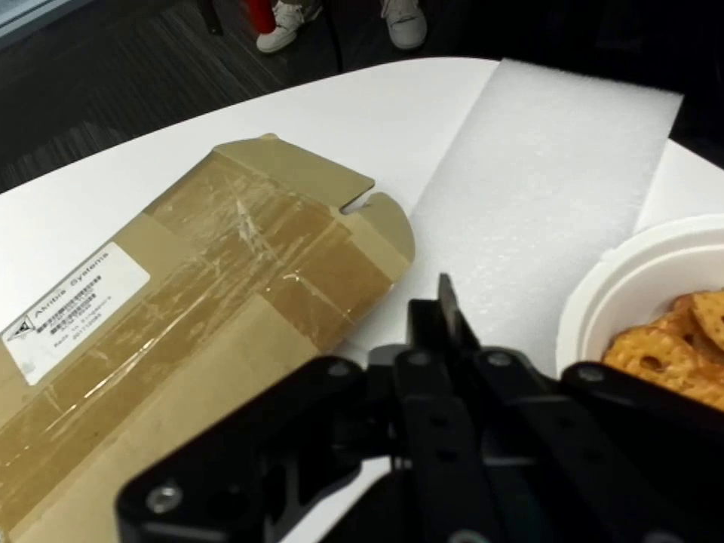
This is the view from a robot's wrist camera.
**Question:** Is point (x=97, y=502) nearer the camera than the silver spatula located at (x=449, y=304) is? Return a boolean.
**Answer:** False

**Question:** What is the distance between the camera and point (x=253, y=443)?
**Answer:** 96 mm

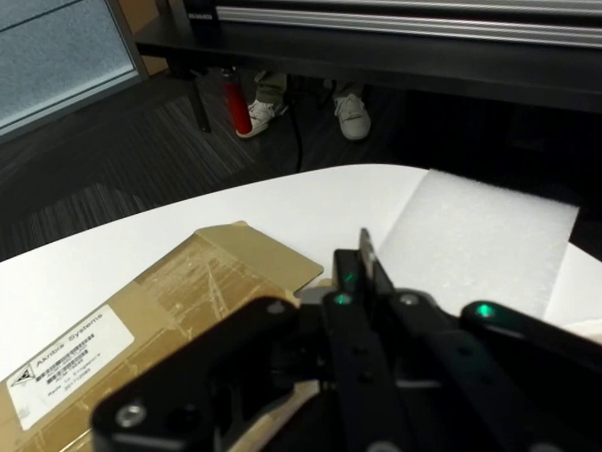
**Question:** Is point (x=135, y=232) nearer the camera than the box label located at (x=71, y=367) is? Return a boolean.
**Answer:** False

**Question:** What is the distance between the camera and point (x=158, y=87)?
**Answer:** 2194 mm

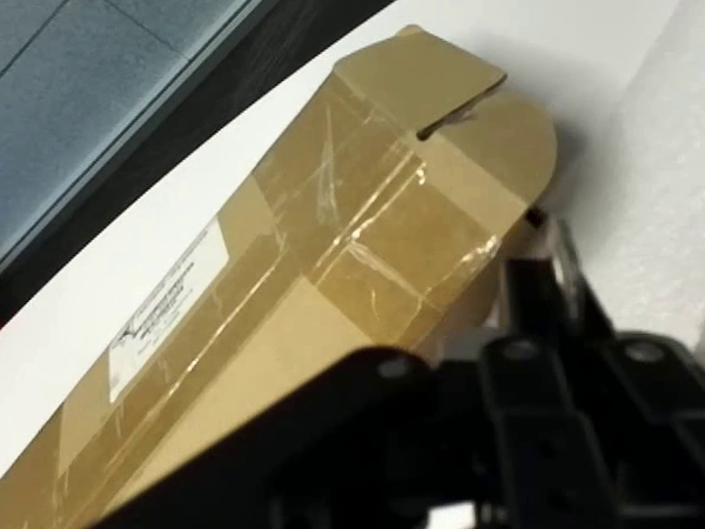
**Question:** Is the spatula located at (x=565, y=268) nearer the camera than point (x=319, y=232) is? Return a boolean.
**Answer:** True

**Question:** What is the distance between the camera and point (x=81, y=9)?
**Answer:** 2466 mm

